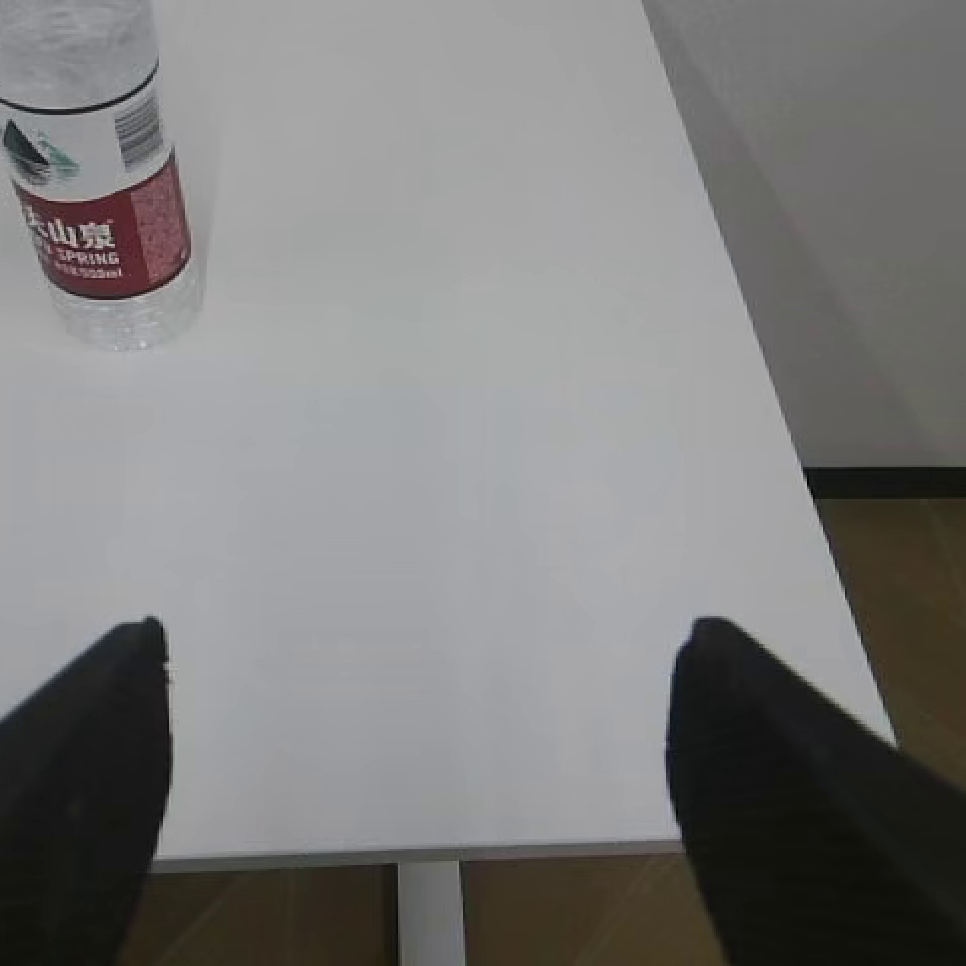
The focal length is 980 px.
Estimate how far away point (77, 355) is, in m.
0.436
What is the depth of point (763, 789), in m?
0.093
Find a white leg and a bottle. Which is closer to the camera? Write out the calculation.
White leg: at (431, 914), depth ≈ 96.3 cm
Bottle: at (65, 69), depth ≈ 32.8 cm
Depths: 32.8 < 96.3
Closer: bottle
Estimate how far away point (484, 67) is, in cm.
58.4
